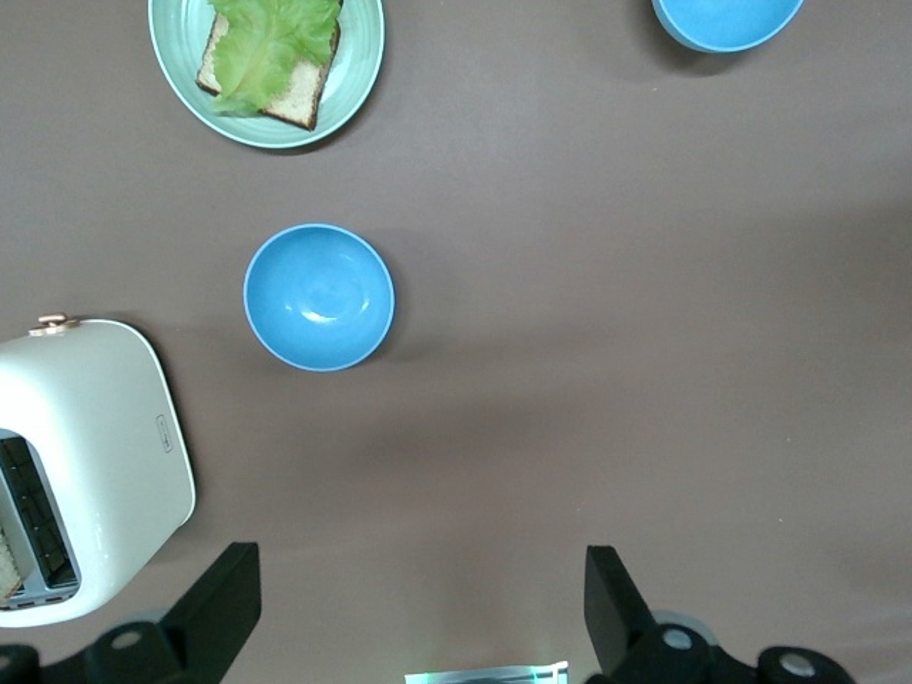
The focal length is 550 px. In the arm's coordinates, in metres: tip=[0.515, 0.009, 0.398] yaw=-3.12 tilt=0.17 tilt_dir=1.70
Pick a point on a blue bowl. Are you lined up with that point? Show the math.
Blue bowl: pixel (318, 285)
Going straight down, the gripper lands at: (442, 307)
Error right in the image ≈ -0.119 m
Error up in the image ≈ 0.026 m
Image right, in the arm's axes = (cos(yaw), sin(yaw)) = (cos(-3.12), sin(-3.12)) = (-1.000, -0.022)
Image up, in the arm's axes = (-sin(yaw), cos(yaw)) = (0.022, -1.000)
Move = error right × image right + error up × image up = -0.119 × (-1.000, -0.022) + 0.026 × (0.022, -1.000) = (0.120, -0.023) m
Goal = tip + move = (0.515, 0.009) + (0.120, -0.023) = (0.635, -0.014) m
Length of the move = √(0.120² + (-0.023)²) = 0.122 m
Lined up (within 0.02 m)? 0.122 ≥ 0.02, so no
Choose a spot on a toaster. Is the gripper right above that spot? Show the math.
Toaster: pixel (96, 483)
Going straight down, the gripper lands at: (442, 307)
Error right in the image ≈ -0.269 m
Error up in the image ≈ -0.103 m
Image right, in the arm's axes = (cos(yaw), sin(yaw)) = (cos(-3.12), sin(-3.12)) = (-1.000, -0.022)
Image up, in the arm's axes = (-sin(yaw), cos(yaw)) = (0.022, -1.000)
Move = error right × image right + error up × image up = -0.269 × (-1.000, -0.022) + (-0.103) × (0.022, -1.000) = (0.267, 0.109) m
Goal = tip + move = (0.515, 0.009) + (0.267, 0.109) = (0.782, 0.118) m
Length of the move = √(0.267² + 0.109²) = 0.288 m
Lined up (within 0.02 m)? 0.288 ≥ 0.02, so no
